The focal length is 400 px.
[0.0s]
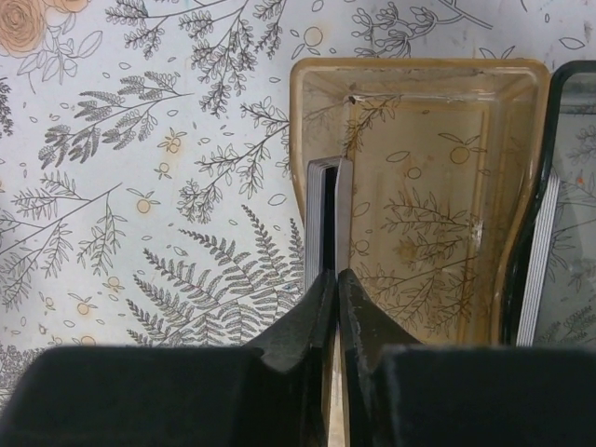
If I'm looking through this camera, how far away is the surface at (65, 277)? 27.2 cm.
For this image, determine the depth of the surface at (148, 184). It's about 23.8 cm away.
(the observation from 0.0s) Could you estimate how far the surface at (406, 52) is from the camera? Roughly 18.0 cm from the viewpoint.
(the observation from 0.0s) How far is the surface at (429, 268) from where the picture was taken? Roughly 19.6 cm.
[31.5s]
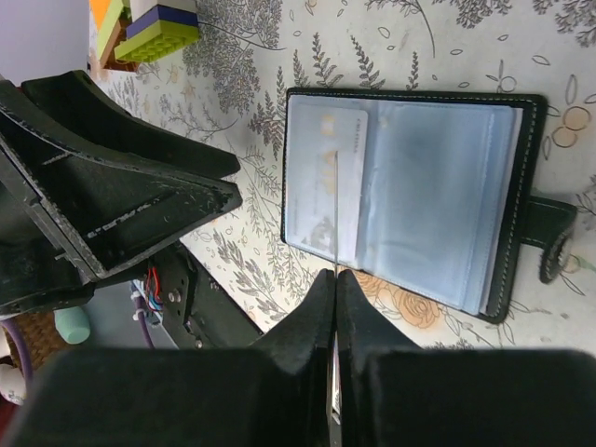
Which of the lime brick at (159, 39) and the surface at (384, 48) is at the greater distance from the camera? That's the lime brick at (159, 39).
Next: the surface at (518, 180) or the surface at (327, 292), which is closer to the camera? the surface at (327, 292)
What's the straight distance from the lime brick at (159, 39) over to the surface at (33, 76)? Around 36.2 cm, point to point.
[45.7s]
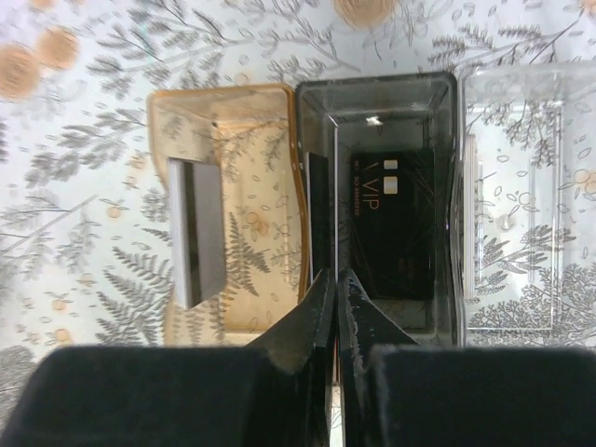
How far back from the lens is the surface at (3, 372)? It's 34.4 cm away.
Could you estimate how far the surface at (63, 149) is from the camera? About 31.4 cm.
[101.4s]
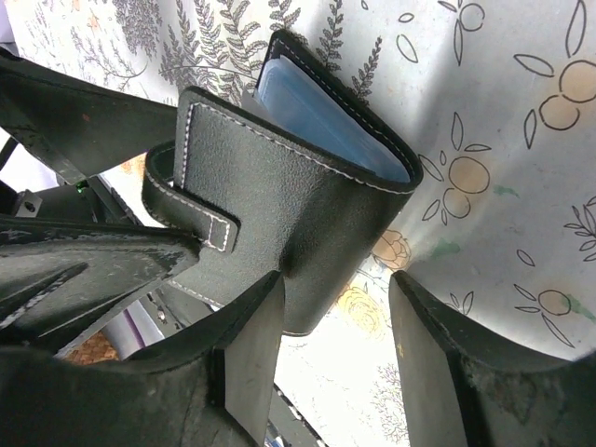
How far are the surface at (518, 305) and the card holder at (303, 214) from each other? 7.1 cm
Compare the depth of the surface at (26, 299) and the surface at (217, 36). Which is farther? The surface at (217, 36) is more distant.
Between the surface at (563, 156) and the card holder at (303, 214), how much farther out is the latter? About 3.4 cm.
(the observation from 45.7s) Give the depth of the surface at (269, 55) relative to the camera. About 27.2 cm from the camera.
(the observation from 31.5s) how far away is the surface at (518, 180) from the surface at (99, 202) It comes to 20.0 cm.
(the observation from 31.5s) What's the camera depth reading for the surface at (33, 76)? It's 58.9 cm away.
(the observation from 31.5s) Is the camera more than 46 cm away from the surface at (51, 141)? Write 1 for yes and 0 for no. 0
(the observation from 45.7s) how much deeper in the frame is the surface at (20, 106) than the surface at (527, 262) 7.5 cm farther.
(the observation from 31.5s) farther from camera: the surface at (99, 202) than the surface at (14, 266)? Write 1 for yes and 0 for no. 0
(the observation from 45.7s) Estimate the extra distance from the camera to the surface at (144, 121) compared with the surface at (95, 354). The gap is 26.3 cm.
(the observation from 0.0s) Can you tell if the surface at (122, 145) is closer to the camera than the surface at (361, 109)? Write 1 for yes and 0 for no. 0
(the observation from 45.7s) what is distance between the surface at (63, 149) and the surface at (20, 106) Close to 4.7 cm.
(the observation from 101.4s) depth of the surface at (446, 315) I'd estimate 9.4 cm.
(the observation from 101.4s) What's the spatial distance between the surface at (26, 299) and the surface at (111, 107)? Best guess: 10.2 cm.
